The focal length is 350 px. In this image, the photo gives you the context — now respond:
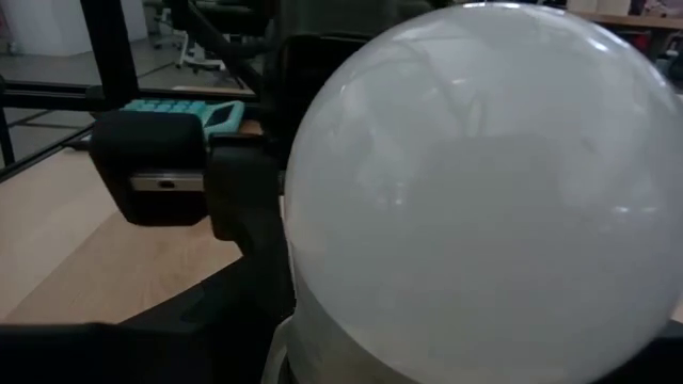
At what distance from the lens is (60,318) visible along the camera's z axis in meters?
0.189

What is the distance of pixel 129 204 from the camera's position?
0.151 meters

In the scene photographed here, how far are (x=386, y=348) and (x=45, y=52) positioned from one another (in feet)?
16.242

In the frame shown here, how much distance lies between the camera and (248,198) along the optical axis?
14.2 centimetres

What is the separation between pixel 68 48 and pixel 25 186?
14.750 feet

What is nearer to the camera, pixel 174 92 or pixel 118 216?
pixel 118 216

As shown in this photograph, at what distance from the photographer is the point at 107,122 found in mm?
133

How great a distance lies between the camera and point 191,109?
0.446 metres

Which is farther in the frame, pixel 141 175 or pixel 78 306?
pixel 78 306

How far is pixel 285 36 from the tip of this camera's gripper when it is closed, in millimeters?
86

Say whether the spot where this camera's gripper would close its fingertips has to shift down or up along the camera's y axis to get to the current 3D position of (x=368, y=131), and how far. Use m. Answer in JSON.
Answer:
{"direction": "up", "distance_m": 0.029}

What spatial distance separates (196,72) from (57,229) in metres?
3.726

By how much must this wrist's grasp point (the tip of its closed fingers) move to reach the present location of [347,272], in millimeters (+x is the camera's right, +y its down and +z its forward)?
(-10, -5, -52)

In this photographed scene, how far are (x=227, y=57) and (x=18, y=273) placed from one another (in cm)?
35.6

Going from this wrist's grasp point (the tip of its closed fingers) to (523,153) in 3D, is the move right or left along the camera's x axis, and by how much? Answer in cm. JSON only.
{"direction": "right", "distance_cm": 1.7}

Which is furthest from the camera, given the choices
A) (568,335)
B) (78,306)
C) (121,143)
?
(78,306)

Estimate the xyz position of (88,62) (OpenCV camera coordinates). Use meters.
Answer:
(-2.664, -1.361, 3.551)

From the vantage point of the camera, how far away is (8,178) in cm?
31.6

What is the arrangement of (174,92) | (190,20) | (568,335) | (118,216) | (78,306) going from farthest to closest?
(174,92) > (190,20) > (118,216) > (78,306) > (568,335)

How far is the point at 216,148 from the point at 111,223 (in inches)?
7.12

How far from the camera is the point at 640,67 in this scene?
0.057m

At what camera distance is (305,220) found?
6.2 centimetres

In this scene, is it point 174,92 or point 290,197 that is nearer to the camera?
point 290,197

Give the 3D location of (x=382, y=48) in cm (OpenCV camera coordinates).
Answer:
(0.7, -2.7, 6.4)

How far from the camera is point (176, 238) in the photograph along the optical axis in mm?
257

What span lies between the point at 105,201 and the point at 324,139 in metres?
0.307

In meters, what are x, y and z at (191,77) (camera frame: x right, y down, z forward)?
(-1.485, -1.127, 3.336)
